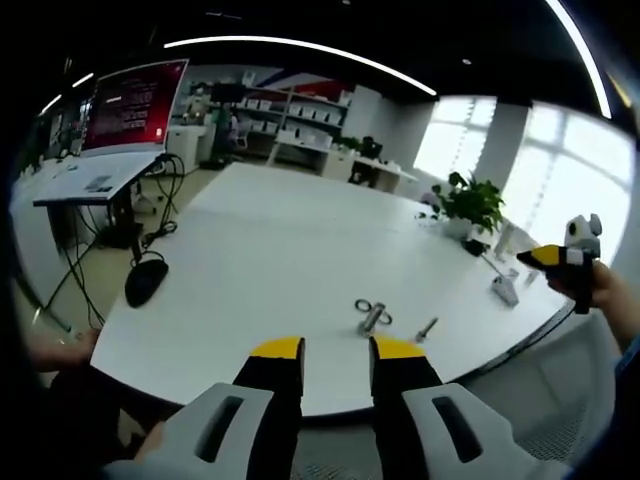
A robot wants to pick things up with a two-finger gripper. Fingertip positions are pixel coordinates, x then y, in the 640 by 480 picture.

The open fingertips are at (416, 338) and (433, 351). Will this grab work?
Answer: No

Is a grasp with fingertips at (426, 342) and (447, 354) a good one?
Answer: No

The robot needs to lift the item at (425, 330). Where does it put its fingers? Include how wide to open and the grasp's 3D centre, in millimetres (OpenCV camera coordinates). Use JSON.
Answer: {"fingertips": [[416, 323], [437, 334]], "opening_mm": 49, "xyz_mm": [176, 159, 344]}

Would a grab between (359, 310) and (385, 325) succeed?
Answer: Yes

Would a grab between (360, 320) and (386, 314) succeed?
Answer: Yes

